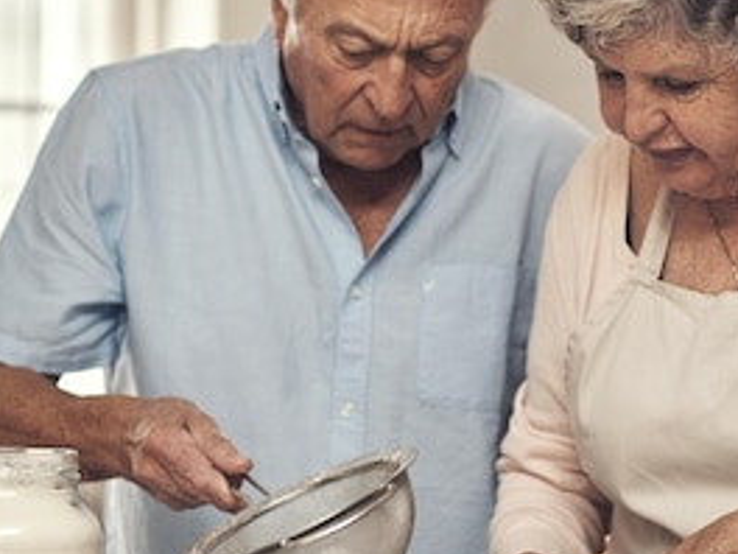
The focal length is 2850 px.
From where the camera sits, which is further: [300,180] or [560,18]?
[300,180]

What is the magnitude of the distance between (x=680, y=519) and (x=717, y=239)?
9.4 inches

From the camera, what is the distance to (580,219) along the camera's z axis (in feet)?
7.94

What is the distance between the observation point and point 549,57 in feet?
15.1

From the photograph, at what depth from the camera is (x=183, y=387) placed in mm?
2642

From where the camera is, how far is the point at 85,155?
2661 mm

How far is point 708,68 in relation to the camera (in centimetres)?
222

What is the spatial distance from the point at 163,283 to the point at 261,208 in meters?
0.11

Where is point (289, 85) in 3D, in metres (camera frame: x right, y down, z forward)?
(-0.07, -0.18, 2.67)

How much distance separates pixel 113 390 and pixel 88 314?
0.21 m

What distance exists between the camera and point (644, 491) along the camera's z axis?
91.7 inches

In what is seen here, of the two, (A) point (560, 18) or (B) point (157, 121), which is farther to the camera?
(B) point (157, 121)

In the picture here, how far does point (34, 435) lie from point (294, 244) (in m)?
0.31

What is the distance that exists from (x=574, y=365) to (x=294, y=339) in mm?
362

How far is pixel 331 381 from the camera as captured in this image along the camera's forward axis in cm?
262

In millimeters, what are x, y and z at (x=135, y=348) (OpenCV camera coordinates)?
(-217, 66, 2667)

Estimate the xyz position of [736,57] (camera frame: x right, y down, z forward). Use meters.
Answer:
(0.29, -0.17, 2.22)

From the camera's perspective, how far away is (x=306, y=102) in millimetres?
2594

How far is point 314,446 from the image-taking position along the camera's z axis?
2605mm

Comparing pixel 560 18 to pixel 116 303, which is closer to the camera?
pixel 560 18

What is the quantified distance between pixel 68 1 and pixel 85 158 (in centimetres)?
244
